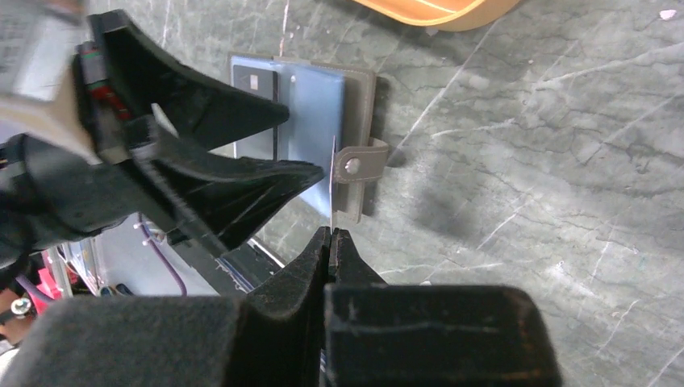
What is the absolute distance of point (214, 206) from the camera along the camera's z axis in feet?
0.630

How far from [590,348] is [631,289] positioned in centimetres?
4.1

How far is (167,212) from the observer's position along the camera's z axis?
7.18 inches

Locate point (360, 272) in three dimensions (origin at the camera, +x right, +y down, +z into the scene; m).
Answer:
(0.003, 0.022, 0.095)

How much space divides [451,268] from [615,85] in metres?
0.129

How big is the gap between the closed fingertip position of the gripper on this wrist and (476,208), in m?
0.095

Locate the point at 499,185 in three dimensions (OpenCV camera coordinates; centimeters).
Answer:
(8.2, -0.3, 18.9)

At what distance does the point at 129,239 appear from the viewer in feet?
2.025

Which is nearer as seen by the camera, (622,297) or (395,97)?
(622,297)

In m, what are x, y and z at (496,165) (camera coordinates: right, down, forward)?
(0.079, -0.014, 0.187)

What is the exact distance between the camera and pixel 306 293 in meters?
0.080

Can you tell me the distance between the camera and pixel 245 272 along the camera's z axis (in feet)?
1.258

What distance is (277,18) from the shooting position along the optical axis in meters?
0.261

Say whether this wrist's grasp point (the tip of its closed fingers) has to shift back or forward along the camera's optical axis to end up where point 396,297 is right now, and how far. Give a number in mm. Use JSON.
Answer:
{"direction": "back", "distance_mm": 115}

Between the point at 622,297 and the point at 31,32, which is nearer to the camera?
the point at 31,32

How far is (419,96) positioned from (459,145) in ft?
0.123

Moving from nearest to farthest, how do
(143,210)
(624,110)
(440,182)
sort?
1. (624,110)
2. (143,210)
3. (440,182)

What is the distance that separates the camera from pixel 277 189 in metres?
0.216

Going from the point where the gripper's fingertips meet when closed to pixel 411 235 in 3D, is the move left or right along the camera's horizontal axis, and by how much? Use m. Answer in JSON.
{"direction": "right", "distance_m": 0.048}

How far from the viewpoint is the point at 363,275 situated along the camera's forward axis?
92 millimetres

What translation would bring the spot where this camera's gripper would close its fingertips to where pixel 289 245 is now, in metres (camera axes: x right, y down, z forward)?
(-0.048, 0.031, 0.174)

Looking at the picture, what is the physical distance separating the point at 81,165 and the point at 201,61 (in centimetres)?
21.0

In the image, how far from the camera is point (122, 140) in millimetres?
147

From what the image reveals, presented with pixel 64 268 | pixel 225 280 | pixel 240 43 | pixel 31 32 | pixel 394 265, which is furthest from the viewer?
pixel 64 268

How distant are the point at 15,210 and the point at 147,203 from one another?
5.6cm

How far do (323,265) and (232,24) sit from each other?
269mm

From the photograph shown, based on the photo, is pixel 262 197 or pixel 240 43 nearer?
pixel 262 197
